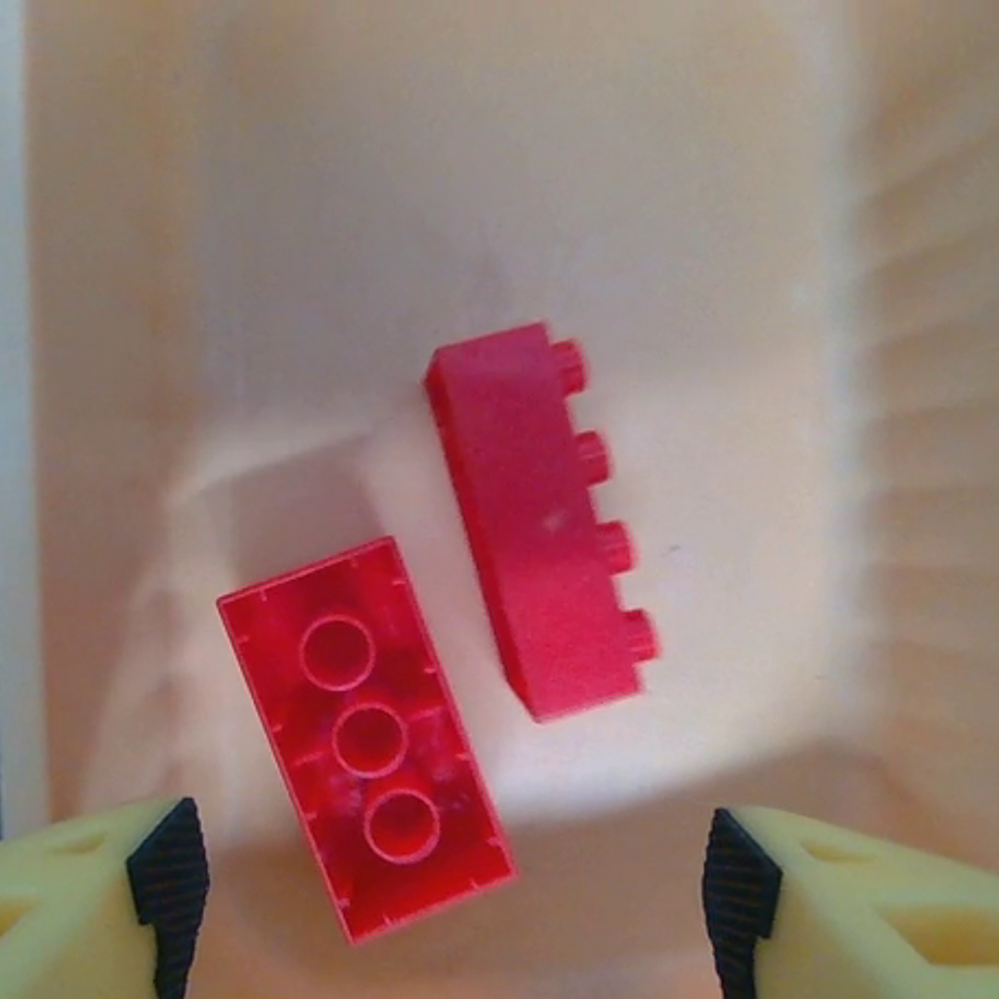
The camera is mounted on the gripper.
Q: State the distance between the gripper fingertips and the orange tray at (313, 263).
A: 11.4 centimeters.
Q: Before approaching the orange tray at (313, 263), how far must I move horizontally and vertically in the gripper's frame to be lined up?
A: Left by 2.7 centimeters, up by 4.6 centimeters.
